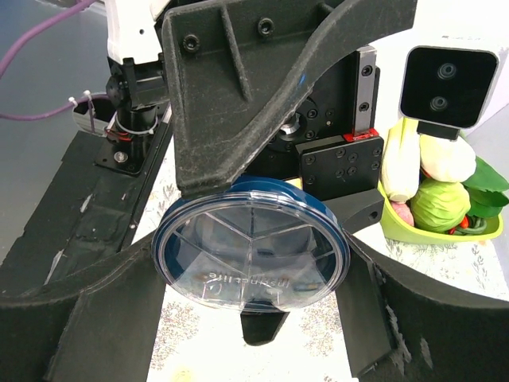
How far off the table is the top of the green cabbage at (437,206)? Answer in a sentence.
Its top is 130 millimeters up.
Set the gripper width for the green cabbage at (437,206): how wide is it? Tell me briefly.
Around 92 millimeters, I'd say.
